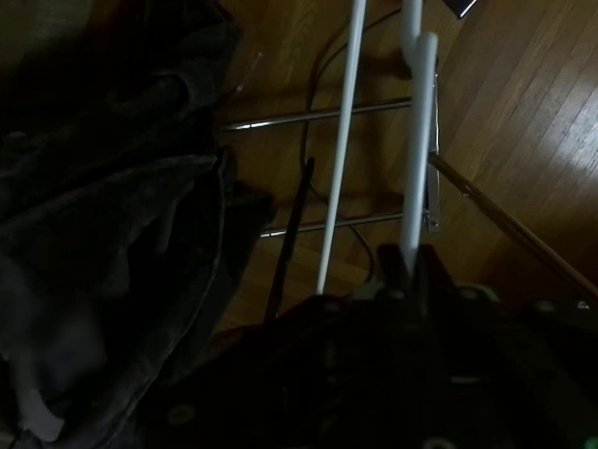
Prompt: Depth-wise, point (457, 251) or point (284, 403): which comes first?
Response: Point (284, 403)

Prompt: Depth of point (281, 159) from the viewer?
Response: 1.112 metres

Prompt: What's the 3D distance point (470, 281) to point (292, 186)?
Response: 0.569 metres

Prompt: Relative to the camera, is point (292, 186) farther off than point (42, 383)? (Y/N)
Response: Y

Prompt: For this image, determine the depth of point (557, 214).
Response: 1.195 metres

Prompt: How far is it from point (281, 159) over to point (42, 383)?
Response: 0.760 metres

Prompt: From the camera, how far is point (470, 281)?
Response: 1.255 metres

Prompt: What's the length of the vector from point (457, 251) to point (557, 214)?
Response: 0.281 metres

